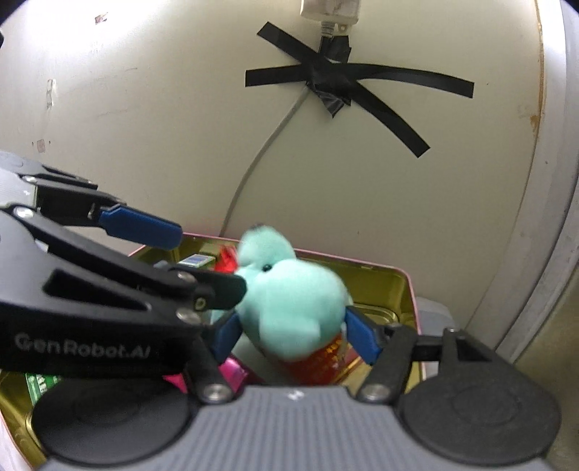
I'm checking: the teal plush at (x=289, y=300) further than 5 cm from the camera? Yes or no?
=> Yes
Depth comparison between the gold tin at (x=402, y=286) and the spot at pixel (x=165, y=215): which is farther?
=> The spot at pixel (x=165, y=215)
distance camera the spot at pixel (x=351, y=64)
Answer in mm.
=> ~204 mm
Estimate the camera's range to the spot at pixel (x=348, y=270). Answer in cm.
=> ~28.1 cm
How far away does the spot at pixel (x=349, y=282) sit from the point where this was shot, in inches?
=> ~11.4 in
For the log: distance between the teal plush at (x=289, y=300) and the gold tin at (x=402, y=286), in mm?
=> ~180 mm
